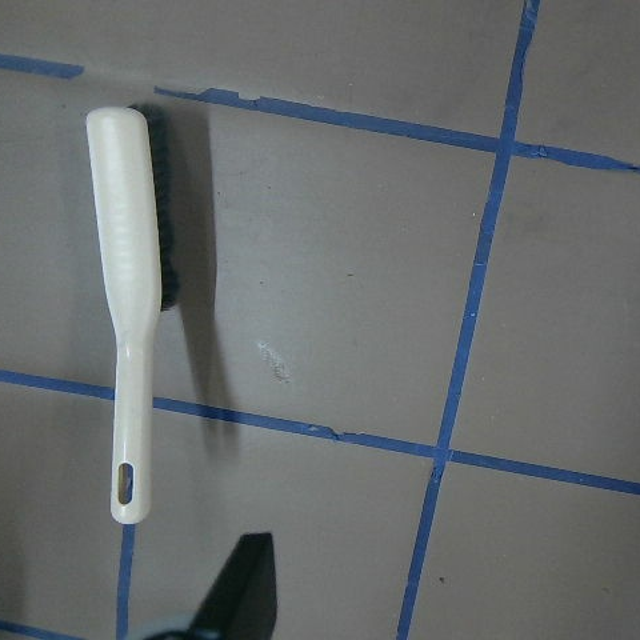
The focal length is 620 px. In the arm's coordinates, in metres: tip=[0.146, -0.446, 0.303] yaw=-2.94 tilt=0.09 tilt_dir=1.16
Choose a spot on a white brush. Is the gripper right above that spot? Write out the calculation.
White brush: pixel (128, 292)
Going straight down, the gripper lands at: (448, 321)
Error right in the picture ≈ -0.218 m
Error up in the picture ≈ 0.034 m
Picture right, in the arm's axes = (cos(yaw), sin(yaw)) = (cos(-2.94), sin(-2.94)) = (-0.980, -0.200)
Picture up, in the arm's axes = (-sin(yaw), cos(yaw)) = (0.200, -0.980)
Move = error right × picture right + error up × picture up = -0.218 × (-0.980, -0.200) + 0.034 × (0.200, -0.980) = (0.220, 0.010) m
New position = tip + move = (0.146, -0.446) + (0.220, 0.010) = (0.366, -0.436) m
Distance to move = √(0.220² + 0.010²) = 0.220 m
Lined up (within 0.02 m)? 0.220 ≥ 0.02, so no
